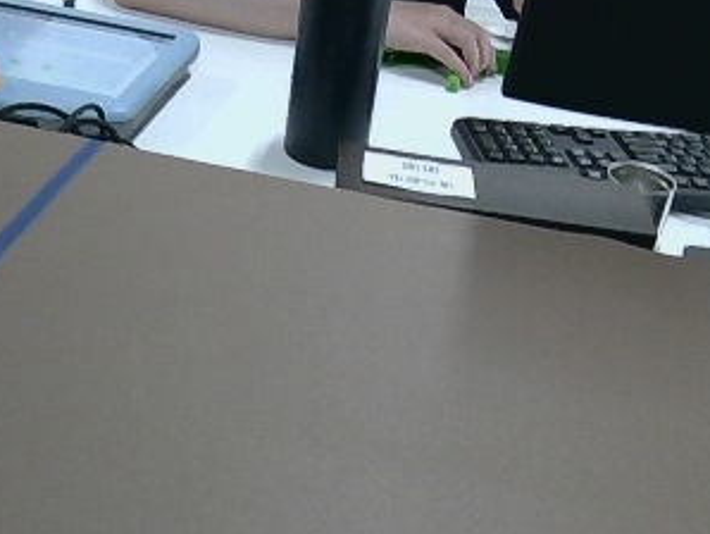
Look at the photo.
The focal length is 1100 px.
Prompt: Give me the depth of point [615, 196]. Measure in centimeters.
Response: Roughly 79.8 cm.

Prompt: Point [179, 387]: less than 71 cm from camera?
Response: Yes.

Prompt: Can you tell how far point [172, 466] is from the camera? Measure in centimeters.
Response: Roughly 43.6 cm.

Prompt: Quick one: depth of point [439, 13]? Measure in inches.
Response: Roughly 44.7 in.

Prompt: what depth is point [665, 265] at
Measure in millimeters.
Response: Roughly 638 mm.

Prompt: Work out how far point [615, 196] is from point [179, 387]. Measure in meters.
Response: Roughly 0.427 m.

